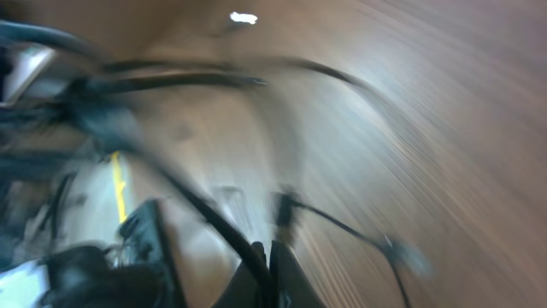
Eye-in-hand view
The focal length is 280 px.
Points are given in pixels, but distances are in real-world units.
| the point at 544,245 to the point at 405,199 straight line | 4 in. |
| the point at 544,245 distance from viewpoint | 9 in. |
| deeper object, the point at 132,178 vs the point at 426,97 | The point at 132,178. |
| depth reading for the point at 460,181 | 11 in. |
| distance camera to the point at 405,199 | 12 in. |
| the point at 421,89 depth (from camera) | 13 in. |
